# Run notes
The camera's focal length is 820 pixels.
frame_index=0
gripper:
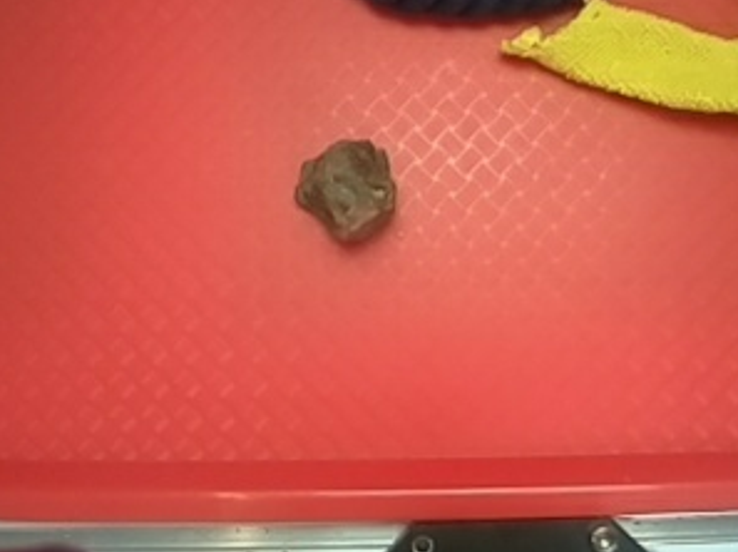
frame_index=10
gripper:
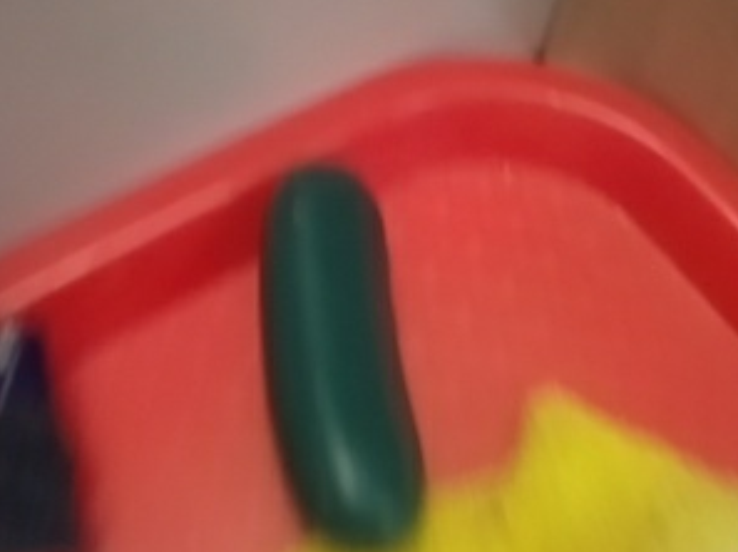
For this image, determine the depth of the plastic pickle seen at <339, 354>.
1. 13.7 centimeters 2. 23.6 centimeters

1.

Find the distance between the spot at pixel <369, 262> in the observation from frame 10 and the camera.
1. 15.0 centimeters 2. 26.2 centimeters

1.

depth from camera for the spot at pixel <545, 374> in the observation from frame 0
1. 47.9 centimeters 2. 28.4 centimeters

2.

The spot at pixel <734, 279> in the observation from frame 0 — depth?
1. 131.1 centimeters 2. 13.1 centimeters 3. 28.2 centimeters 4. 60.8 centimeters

3.

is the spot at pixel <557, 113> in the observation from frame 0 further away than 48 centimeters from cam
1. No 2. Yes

1.

